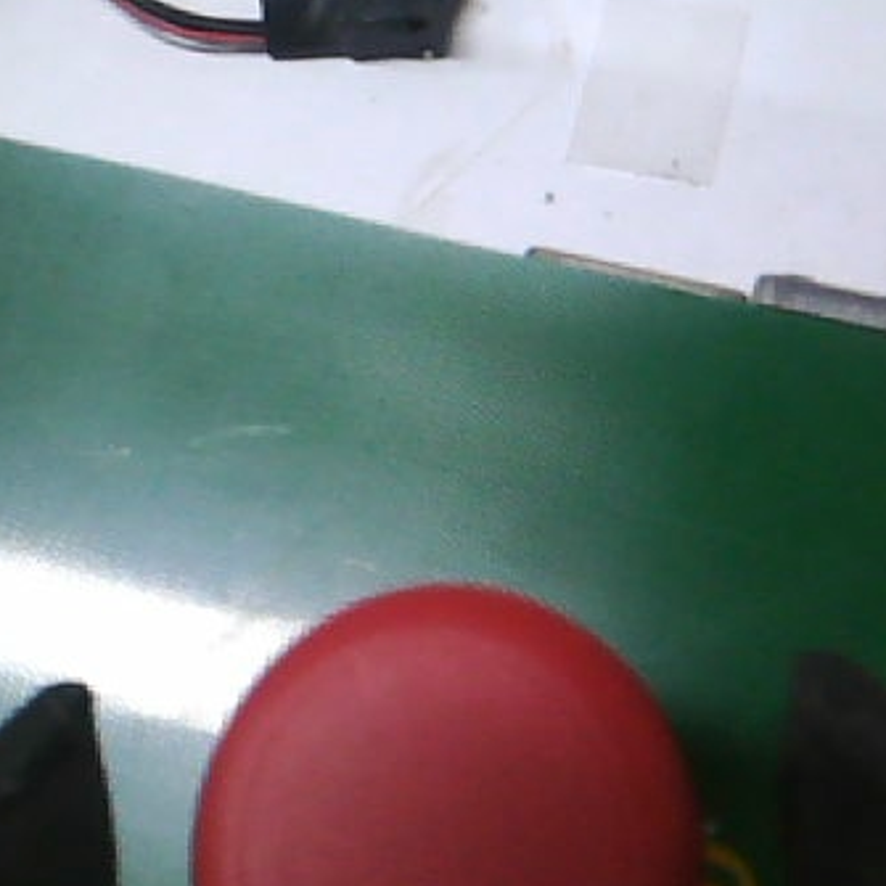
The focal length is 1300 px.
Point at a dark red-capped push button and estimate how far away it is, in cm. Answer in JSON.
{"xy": [448, 842], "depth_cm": 9.9}
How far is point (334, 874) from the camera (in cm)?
10.0
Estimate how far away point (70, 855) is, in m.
0.109
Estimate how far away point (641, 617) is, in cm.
17.1
